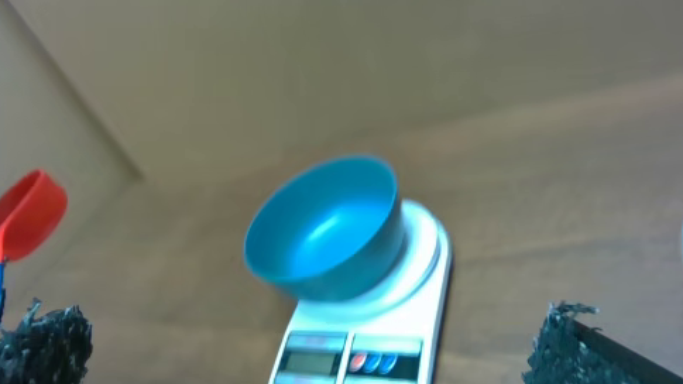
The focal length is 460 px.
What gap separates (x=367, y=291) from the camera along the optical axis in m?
0.436

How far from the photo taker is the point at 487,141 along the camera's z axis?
598 millimetres

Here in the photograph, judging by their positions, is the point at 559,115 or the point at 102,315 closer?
the point at 559,115

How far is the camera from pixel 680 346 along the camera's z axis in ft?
1.072

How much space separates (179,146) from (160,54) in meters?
0.213

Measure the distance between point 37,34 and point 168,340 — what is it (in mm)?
695

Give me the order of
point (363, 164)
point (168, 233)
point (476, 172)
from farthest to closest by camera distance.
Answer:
point (168, 233), point (476, 172), point (363, 164)

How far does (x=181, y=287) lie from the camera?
65.5 cm

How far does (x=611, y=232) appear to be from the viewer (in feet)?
1.366

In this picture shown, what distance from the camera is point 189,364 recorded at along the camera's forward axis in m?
0.524

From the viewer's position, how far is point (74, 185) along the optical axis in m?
0.961

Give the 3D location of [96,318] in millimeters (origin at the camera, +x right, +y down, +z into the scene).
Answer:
(-377, 194, 694)

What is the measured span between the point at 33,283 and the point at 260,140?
547 millimetres

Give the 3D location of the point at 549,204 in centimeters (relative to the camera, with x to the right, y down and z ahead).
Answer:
(20.8, 1.1, 47.3)

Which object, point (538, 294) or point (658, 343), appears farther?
point (538, 294)

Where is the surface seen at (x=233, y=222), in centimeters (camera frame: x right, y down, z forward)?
(-17.4, 4.8, 73.3)

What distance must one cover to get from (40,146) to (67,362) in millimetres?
1008

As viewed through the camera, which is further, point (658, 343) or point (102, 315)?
point (102, 315)

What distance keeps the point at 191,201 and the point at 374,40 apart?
472 mm

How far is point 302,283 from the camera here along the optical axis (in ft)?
1.302

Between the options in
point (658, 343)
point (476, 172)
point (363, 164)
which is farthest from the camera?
point (476, 172)

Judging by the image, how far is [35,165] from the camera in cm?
89.9

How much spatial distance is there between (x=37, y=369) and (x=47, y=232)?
25.1cm
